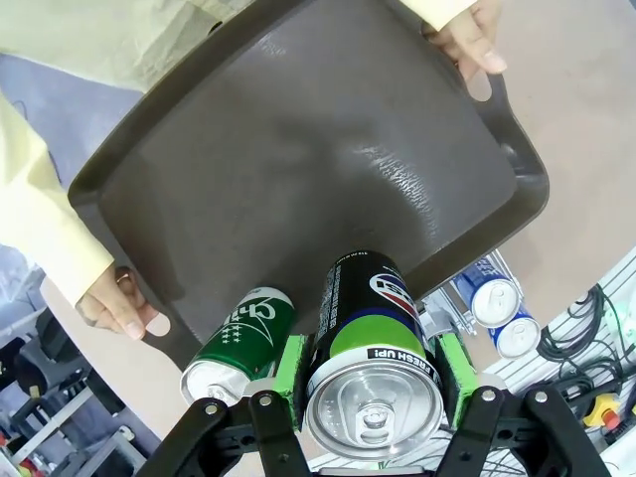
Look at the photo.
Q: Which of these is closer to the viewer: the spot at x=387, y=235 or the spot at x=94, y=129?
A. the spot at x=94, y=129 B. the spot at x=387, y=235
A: B. the spot at x=387, y=235
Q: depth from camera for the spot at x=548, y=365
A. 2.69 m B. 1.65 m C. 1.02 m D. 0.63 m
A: D. 0.63 m
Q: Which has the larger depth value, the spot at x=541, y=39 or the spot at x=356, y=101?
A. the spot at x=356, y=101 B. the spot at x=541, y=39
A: B. the spot at x=541, y=39
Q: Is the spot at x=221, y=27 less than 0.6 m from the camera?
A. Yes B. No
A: A. Yes
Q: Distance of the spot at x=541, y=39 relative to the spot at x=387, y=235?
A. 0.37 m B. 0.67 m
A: A. 0.37 m
